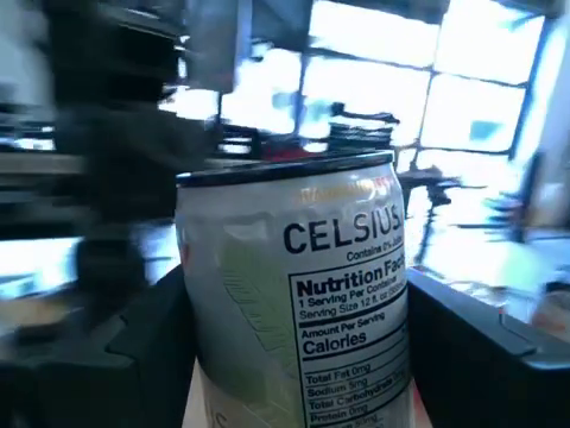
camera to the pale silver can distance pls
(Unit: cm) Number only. 7.3
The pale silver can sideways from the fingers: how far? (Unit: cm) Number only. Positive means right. -0.5
